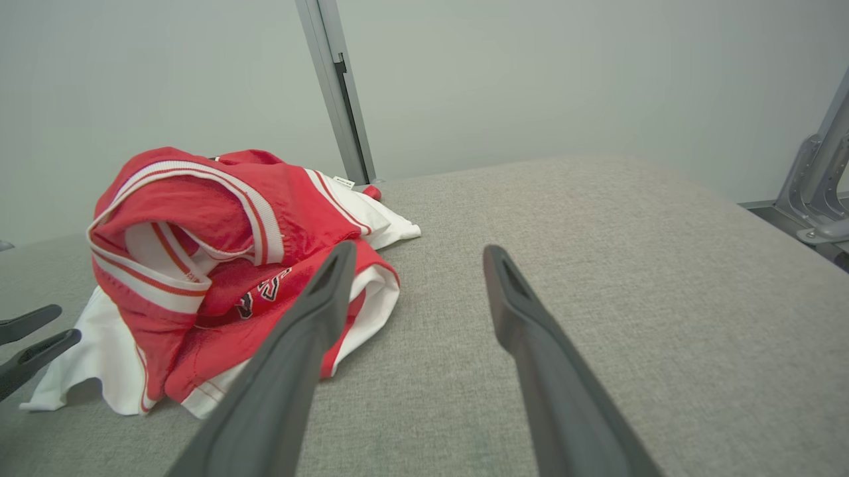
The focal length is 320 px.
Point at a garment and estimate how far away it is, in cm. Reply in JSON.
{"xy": [216, 230], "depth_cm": 17.8}
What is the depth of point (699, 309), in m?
0.196
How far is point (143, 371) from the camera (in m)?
0.203
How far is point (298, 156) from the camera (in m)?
0.681
